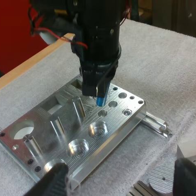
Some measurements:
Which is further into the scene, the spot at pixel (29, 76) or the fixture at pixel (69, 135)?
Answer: The spot at pixel (29, 76)
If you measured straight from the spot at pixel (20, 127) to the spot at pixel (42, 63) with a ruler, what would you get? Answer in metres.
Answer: 0.272m
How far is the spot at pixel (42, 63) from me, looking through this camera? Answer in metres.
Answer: 0.719m
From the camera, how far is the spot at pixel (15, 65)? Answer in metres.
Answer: 1.083m
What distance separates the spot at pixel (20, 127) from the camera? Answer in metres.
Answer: 0.495m
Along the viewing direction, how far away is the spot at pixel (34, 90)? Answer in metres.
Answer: 0.639m
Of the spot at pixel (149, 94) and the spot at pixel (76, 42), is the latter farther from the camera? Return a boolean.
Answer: False
